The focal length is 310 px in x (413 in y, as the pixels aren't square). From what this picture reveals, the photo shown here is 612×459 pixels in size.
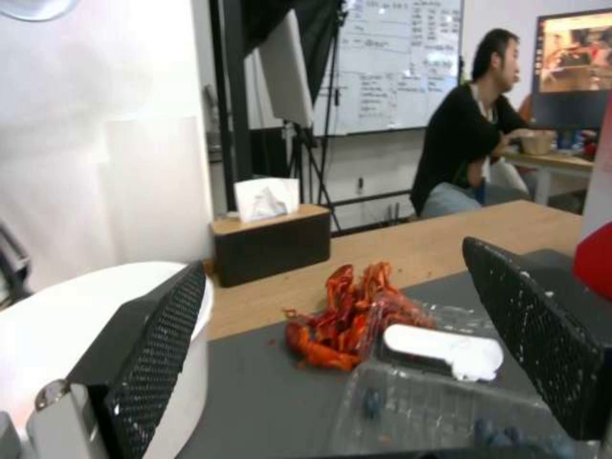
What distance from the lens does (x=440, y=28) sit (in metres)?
2.659

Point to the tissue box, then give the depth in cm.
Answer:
[270,243], 56.3 cm

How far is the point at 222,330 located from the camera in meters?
0.444

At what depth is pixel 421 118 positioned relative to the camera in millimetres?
2802

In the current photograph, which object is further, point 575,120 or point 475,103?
point 475,103

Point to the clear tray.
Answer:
(433, 396)

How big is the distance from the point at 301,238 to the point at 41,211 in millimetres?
456

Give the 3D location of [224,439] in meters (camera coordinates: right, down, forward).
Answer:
(-0.078, 0.149, 0.295)

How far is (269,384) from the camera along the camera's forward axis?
0.349 metres

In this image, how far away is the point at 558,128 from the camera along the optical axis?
1.328 meters

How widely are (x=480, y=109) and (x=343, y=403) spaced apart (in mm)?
1690

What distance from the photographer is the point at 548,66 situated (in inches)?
51.83

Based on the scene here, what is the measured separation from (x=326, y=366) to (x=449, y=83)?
117.88 inches

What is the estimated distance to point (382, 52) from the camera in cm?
253.6

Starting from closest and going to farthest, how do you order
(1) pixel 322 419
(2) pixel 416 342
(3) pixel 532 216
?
(1) pixel 322 419, (2) pixel 416 342, (3) pixel 532 216

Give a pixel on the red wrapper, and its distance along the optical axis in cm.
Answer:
(347, 320), 41.0 cm

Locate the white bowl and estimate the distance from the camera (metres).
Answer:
[58, 333], 0.347 metres

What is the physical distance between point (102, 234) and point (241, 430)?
1.430ft

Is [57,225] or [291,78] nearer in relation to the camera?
[57,225]

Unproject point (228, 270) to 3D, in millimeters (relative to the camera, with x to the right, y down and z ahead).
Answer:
(-135, 51, 543)

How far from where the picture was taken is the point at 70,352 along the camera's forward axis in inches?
13.89
